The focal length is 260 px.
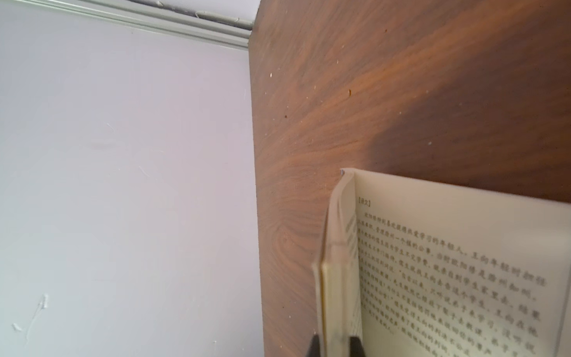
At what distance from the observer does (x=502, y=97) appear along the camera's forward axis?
9.4cm

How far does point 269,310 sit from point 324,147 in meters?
0.320

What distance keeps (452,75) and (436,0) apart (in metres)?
0.039

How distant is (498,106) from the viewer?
0.311ft

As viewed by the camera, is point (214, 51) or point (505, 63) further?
point (214, 51)

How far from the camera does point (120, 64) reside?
0.547 metres

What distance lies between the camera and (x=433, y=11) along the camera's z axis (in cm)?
12.7

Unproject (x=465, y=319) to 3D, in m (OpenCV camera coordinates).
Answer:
(0.078, 0.056, 0.100)

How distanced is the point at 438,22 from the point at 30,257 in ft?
2.096

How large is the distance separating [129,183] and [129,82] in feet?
0.580

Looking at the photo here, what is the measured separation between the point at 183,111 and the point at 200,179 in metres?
0.133

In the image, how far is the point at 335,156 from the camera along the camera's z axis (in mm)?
223

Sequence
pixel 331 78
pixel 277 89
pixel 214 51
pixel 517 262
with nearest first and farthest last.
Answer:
pixel 517 262 < pixel 331 78 < pixel 277 89 < pixel 214 51

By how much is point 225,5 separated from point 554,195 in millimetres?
618

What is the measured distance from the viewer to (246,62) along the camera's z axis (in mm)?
611

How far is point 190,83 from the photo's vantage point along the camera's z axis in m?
0.578

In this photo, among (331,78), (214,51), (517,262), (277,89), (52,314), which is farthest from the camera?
(214,51)

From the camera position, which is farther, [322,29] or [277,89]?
[277,89]

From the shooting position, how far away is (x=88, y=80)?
0.531 m

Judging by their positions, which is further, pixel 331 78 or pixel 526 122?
pixel 331 78

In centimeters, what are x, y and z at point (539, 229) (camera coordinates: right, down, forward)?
(8.7, 1.6, 7.7)

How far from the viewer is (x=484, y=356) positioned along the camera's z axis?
92mm

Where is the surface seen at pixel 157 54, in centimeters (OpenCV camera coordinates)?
(-24.3, -22.3, 56.4)
